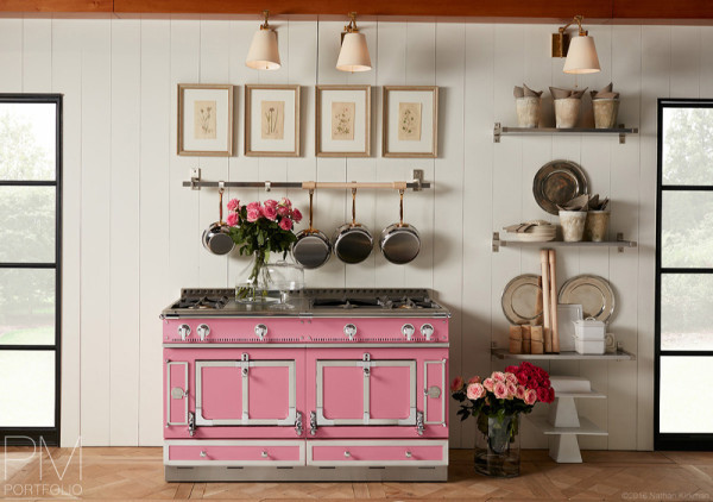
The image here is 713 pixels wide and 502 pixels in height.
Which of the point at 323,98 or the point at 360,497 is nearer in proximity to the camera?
the point at 360,497

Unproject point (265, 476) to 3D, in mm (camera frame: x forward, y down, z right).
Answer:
(3736, 1147, -463)

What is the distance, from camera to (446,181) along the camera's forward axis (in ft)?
14.1

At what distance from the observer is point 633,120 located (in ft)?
14.1

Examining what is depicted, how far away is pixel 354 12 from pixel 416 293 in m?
1.60

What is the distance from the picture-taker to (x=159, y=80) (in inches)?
167

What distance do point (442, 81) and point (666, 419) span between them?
2.42 m

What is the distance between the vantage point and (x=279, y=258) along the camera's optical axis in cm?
429

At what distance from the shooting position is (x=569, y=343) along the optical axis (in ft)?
14.0

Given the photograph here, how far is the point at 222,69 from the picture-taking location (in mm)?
4242

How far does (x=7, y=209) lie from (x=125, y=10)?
1.40m

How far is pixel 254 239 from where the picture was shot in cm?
396

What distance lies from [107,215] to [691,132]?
3479 millimetres

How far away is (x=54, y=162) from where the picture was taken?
14.1ft

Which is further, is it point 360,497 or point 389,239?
point 389,239

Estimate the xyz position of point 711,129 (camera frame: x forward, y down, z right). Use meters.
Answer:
(4.39, -0.73, 2.12)

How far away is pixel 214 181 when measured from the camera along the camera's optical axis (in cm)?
426

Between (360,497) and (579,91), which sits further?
(579,91)

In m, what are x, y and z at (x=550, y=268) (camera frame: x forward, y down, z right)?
(4.23, 0.10, 1.12)

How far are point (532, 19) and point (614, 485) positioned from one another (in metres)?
2.51

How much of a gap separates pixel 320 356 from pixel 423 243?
1016mm
